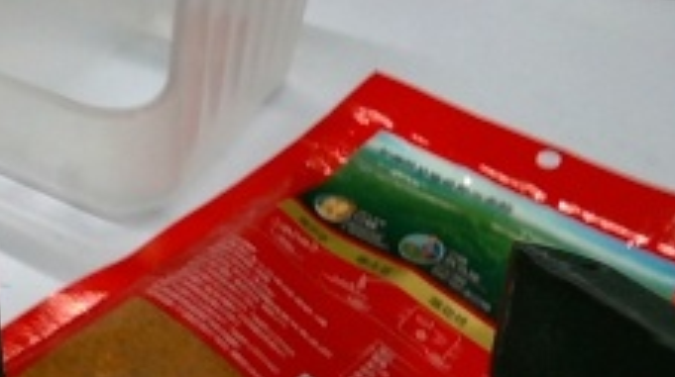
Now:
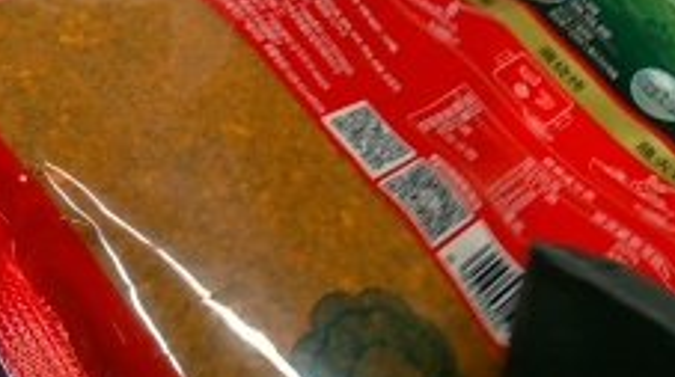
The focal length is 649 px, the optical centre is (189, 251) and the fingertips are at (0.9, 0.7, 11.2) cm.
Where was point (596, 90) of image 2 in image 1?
[476, 322]
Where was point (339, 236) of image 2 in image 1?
out of view
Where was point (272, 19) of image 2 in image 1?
[232, 330]
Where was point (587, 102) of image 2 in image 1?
[471, 332]
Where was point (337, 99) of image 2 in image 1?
out of view
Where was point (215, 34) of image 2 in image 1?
[196, 351]
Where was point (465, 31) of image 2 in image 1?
[372, 299]
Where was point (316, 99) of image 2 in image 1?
out of view
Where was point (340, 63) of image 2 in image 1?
[285, 349]
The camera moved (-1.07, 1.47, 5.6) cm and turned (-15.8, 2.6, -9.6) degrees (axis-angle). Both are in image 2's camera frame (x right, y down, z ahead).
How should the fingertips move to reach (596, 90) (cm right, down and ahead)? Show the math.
In image 1: (476, 322)
Lens distortion: small
Without the rotation = (476, 322) rotated by (15.8, -2.6, 9.6) degrees = (440, 187)
Shift in x = 440 - 596 = -156 px
Pixels from centre = 440 - 189 = 251 px
Depth = (focal length * move right - pixels from centre * move ahead) / shift = (649 * (-1.07) - 251 * 5.6) / (-156) = (-694.43 - 1405.6) / (-156) = -2100.03 / (-156) = 13.5 cm
Right of the camera = (x - centre x) * depth / focal length = (596 - 189) * 13.5 / 649 = 8.5 cm
Down from the camera = (y - centre y) * depth / focal length = (90 - 251) * 13.5 / 649 = -3.3 cm
Offset = (right, down, depth) - fingertips = (8.5, -3.3, 13.5) - (0.9, 0.7, 11.2) = (7.6, -4.0, 2.3) cm
Between the fingers? no
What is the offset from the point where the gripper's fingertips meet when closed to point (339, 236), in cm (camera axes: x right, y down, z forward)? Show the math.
In image 1: out of view, so can't triangulate
Depth by eye ~ 10.5 cm
Right of the camera = (x - centre x) * depth / focal length = (339 - 189) * 10.5 / 649 = 2.4 cm
Down from the camera = (y - centre y) * depth / focal length = (236 - 251) * 10.5 / 649 = -0.2 cm
Offset = (right, down, depth) - fingertips = (2.4, -0.2, 10.5) - (0.9, 0.7, 11.2) = (1.5, -0.9, -0.7) cm
Between the fingers? maybe
